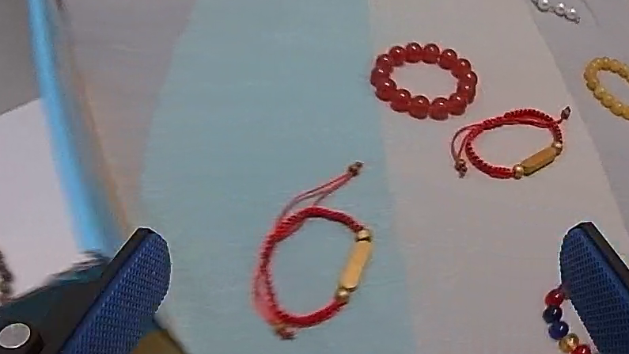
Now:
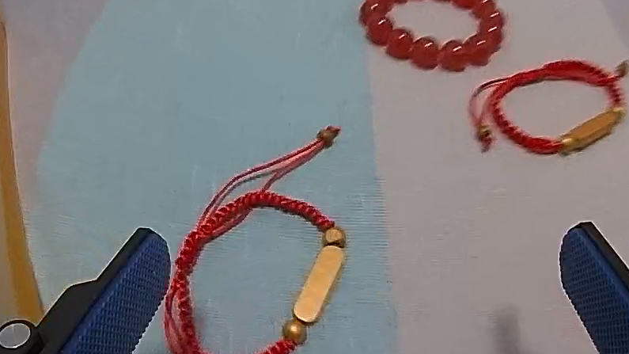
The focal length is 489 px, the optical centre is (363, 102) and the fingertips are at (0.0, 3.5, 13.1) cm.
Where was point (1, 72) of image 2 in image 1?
[93, 119]
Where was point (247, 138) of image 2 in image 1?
[296, 167]
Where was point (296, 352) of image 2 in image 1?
[343, 309]
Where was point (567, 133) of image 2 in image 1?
[519, 163]
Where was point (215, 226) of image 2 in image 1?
[284, 231]
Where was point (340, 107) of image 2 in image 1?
[361, 146]
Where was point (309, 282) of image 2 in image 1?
[350, 264]
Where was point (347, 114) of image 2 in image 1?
[367, 151]
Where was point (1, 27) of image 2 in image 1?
[82, 79]
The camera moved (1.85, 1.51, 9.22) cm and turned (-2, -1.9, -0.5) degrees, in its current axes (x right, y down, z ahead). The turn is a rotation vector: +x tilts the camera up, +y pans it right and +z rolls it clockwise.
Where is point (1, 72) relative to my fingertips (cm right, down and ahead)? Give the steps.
Match in image 1: (93, 119)
Lens distortion: too large to triangulate
Depth ≈ 20.2 cm
Right of the camera ≈ -18.8 cm
Down from the camera ≈ -1.5 cm
Offset = (right, down, depth) - fingertips = (-18.8, -1.5, 20.2) - (0.0, 3.5, 13.1) = (-18.8, -5.0, 7.1) cm
Between the fingers? no
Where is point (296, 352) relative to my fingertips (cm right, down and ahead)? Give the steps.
Match in image 1: (343, 309)
Lens distortion: too large to triangulate
Depth ≈ 14.2 cm
Right of the camera ≈ -2.2 cm
Down from the camera ≈ 8.1 cm
Offset = (right, down, depth) - fingertips = (-2.2, 8.1, 14.2) - (0.0, 3.5, 13.1) = (-2.2, 4.6, 1.1) cm
Between the fingers? no
